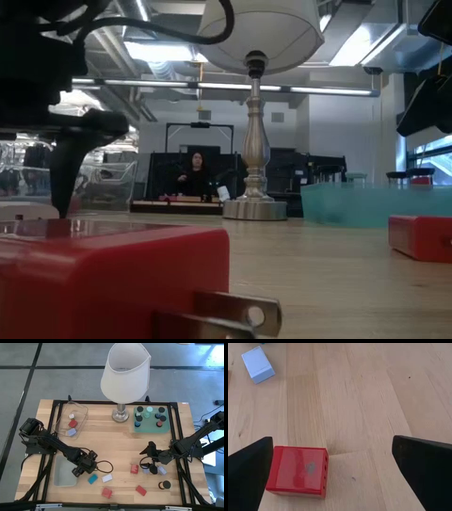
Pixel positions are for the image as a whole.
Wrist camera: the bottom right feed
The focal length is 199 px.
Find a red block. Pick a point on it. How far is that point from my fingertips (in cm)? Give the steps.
Where the fingertips would meet: at (336, 445), depth ≈ 10.9 cm
Red block: at (300, 470), depth ≈ 19.1 cm
Ahead = object depth − fingertip depth = 19.1 − 10.9 = 8.2 cm
Right of the fingertips ≈ -2.7 cm
Down from the fingertips ≈ 3.8 cm
Straight-line distance = √(ahead² + right² + down²) = √(8.2² + (-2.7)² + 3.8²) = 9.4 cm
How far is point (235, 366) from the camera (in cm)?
33.6
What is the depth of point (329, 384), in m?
0.277
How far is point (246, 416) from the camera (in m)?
0.273
